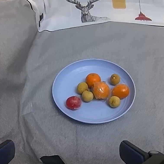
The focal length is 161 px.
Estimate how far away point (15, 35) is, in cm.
37.5
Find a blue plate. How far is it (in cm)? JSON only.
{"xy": [73, 114], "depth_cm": 35.7}
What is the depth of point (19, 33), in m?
0.390
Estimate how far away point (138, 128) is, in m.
0.324
